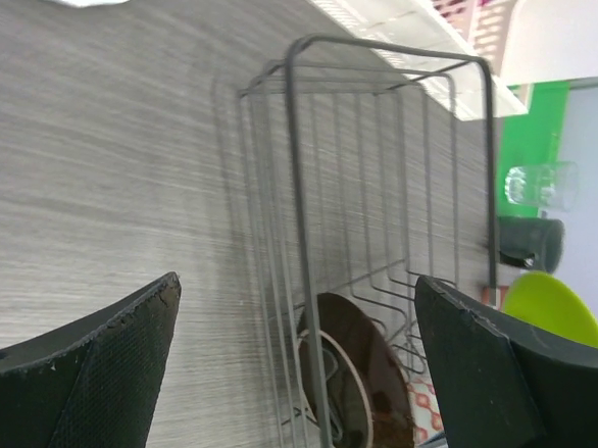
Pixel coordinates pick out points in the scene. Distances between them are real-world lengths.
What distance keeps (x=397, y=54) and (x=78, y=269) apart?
36.7cm

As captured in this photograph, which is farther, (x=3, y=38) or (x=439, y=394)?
(x=3, y=38)

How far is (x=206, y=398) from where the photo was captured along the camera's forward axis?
0.337 meters

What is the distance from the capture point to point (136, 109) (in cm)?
28.2

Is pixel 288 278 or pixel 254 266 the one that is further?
pixel 288 278

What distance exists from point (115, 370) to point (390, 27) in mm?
389

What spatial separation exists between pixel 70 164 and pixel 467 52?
367 millimetres

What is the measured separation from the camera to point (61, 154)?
0.256 m

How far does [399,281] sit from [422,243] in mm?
66

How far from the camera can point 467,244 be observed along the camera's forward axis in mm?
608

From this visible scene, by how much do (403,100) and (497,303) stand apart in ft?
0.829

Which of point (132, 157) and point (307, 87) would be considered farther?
point (307, 87)

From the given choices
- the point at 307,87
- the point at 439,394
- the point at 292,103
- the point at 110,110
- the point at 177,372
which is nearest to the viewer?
the point at 439,394

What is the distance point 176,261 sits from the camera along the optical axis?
12.24 inches

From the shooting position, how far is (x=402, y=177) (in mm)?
487

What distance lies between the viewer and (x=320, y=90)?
39.1cm

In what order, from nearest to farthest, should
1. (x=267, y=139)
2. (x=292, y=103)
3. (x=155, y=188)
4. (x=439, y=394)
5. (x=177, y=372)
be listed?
(x=439, y=394) → (x=292, y=103) → (x=155, y=188) → (x=177, y=372) → (x=267, y=139)

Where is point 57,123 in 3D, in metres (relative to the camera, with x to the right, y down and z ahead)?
(-0.151, -0.062, 0.253)

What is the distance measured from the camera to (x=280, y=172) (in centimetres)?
36.8

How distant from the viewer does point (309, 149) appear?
38.7 cm

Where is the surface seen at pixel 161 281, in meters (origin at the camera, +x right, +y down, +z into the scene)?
(-0.046, 0.019, 0.134)

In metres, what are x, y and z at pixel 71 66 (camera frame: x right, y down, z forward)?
(-0.143, -0.099, 0.256)

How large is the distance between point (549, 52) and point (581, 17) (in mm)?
44
